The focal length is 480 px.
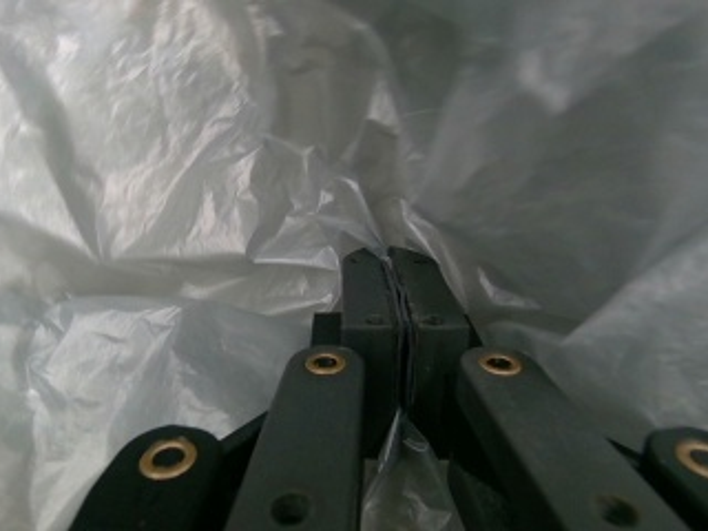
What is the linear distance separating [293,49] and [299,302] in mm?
85

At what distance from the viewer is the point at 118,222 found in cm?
17.0

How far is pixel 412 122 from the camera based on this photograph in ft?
0.48

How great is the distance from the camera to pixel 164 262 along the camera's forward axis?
166 millimetres

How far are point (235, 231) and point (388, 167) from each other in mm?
55

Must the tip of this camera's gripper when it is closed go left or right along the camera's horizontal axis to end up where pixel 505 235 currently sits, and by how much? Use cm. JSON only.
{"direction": "right", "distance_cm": 3.5}

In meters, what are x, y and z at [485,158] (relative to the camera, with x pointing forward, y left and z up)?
(0.133, -0.036, 0.030)

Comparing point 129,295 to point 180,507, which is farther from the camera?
point 129,295

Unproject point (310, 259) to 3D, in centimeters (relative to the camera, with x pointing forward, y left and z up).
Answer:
(15.5, 1.4, 0.2)

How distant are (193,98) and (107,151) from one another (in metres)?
0.04

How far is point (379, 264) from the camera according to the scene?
4.72 inches

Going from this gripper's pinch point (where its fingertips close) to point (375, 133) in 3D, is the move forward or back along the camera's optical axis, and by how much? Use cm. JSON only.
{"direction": "forward", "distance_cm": 3.9}

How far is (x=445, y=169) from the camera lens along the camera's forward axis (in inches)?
5.40

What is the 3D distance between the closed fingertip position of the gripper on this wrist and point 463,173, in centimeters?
4.6

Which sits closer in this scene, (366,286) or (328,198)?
(366,286)

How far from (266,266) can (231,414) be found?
49mm

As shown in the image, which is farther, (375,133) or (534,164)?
(375,133)

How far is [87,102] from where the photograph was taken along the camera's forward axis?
0.18m

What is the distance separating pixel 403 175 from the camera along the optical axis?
14.7cm

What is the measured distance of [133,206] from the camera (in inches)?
6.71

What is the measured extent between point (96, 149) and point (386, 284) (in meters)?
0.13

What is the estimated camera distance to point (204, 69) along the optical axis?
169 mm

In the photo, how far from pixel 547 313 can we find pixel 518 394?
0.252ft

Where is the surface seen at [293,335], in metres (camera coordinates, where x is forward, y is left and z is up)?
(0.151, 0.019, -0.022)

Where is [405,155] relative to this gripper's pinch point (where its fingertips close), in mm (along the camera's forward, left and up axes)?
(33, -8, 41)

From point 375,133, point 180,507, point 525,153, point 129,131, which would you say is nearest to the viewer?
point 180,507

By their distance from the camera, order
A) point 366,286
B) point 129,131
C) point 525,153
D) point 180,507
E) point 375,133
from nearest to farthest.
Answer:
point 180,507 < point 366,286 < point 525,153 < point 375,133 < point 129,131
